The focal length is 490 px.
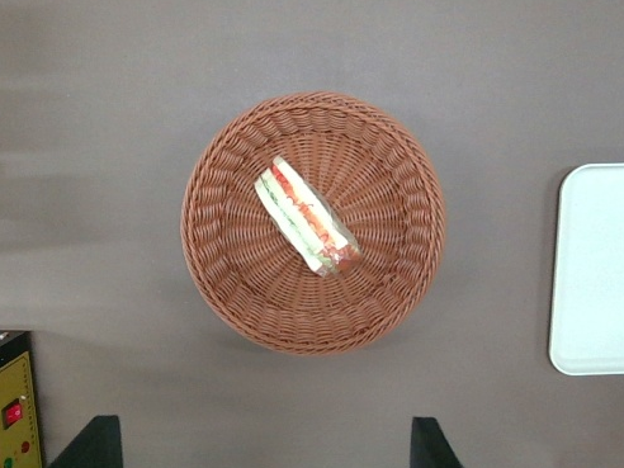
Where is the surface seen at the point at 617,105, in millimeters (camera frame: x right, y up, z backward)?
(355, 148, -584)

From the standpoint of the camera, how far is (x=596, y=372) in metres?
0.616

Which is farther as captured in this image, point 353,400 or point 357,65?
point 353,400

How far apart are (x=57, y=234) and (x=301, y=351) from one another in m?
0.333

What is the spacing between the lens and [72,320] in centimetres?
61.6

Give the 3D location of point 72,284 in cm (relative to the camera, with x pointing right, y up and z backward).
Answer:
(-30.1, -6.4, -61.0)

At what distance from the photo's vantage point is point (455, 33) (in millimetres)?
574

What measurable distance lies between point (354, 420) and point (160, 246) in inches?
13.20

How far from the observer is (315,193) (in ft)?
1.706

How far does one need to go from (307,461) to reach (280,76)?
0.490 meters

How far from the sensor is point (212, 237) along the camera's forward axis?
576 millimetres

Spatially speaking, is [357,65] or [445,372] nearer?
[357,65]

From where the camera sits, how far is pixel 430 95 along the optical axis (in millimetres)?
583

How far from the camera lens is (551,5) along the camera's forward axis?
1.871 feet

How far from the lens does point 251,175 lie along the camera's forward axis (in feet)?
1.906

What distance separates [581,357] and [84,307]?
0.635 m

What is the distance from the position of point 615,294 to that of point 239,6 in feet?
1.866

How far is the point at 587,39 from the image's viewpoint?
1.887 ft

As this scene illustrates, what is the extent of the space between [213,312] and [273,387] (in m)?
0.125

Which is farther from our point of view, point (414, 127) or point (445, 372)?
point (445, 372)

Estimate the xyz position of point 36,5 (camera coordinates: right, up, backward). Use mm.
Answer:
(-313, 258, -570)
